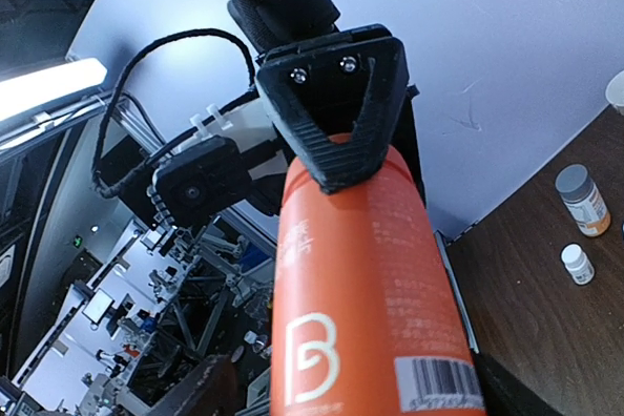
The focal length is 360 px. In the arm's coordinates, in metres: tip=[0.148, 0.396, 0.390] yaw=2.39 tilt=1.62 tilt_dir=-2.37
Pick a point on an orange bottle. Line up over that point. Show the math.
Orange bottle: at (372, 361)
Going straight down, the gripper lands at: (346, 376)
Error right in the picture ≈ 0.023 m
Error up in the picture ≈ -0.021 m (measured parallel to the ground, though from here the point appears above the landing spot)
Picture right, in the arm's axes = (cos(yaw), sin(yaw)) = (cos(2.39), sin(2.39)) = (-0.731, 0.683)
Picture up, in the arm's axes = (-sin(yaw), cos(yaw)) = (-0.683, -0.731)
Move = error right * picture right + error up * picture up = 0.023 * (-0.731, 0.683) + (-0.021) * (-0.683, -0.731) = (-0.002, 0.031) m
Target = tip + move = (0.148, 0.396) + (-0.002, 0.031) = (0.146, 0.427) m
Length of the move = sqrt((-0.002)^2 + 0.031^2) = 0.031 m
Lined up already (within 0.02 m)? 0.031 >= 0.02, so no
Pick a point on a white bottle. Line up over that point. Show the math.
White bottle: at (575, 261)
Going straight down, the gripper lands at: (346, 376)
Error right in the picture ≈ 0.113 m
Error up in the picture ≈ 0.262 m
Picture right, in the arm's axes = (cos(yaw), sin(yaw)) = (cos(2.39), sin(2.39)) = (-0.731, 0.683)
Picture up, in the arm's axes = (-sin(yaw), cos(yaw)) = (-0.683, -0.731)
Move = error right * picture right + error up * picture up = 0.113 * (-0.731, 0.683) + 0.262 * (-0.683, -0.731) = (-0.262, -0.114) m
Target = tip + move = (0.148, 0.396) + (-0.262, -0.114) = (-0.114, 0.282) m
Length of the move = sqrt((-0.262)^2 + (-0.114)^2) = 0.286 m
Lined up already (within 0.02 m)? 0.286 >= 0.02, so no
